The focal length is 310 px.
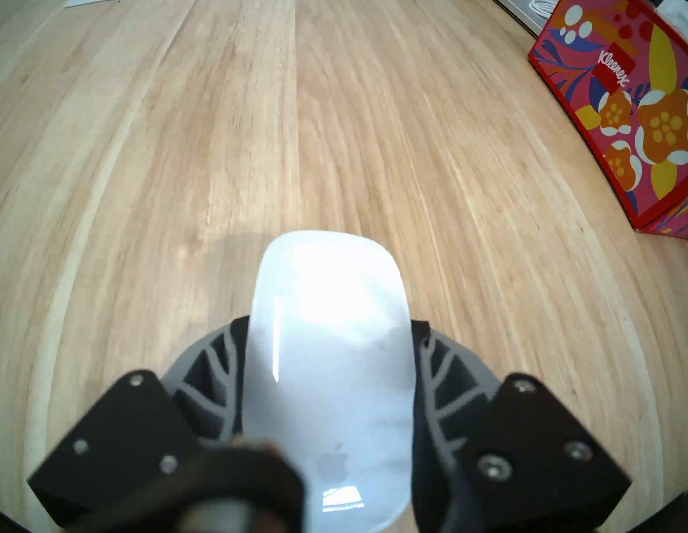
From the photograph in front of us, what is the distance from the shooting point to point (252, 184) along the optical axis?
0.154 metres

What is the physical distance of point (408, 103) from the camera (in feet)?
0.685

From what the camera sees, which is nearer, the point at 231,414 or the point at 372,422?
the point at 231,414

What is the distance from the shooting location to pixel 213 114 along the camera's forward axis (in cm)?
17.3

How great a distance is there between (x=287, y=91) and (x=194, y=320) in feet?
0.523

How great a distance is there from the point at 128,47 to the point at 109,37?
0.115 feet

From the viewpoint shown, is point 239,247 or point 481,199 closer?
point 239,247

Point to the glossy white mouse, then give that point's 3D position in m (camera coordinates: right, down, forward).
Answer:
[330,364], at (-0.005, 0.034, 0.107)

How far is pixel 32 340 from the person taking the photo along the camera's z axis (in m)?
0.102

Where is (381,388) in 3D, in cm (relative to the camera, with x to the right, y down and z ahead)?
(1.3, 4.2, 10.6)

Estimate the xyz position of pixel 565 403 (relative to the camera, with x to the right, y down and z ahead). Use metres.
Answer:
(0.100, 0.063, 0.129)

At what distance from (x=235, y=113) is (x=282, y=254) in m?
0.112

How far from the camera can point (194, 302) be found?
12.3 centimetres

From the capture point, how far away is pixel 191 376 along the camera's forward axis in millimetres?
84

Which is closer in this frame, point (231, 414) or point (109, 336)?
point (231, 414)

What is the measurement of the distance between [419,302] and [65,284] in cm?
15.6

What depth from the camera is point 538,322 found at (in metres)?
0.146

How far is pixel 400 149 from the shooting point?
0.184 metres
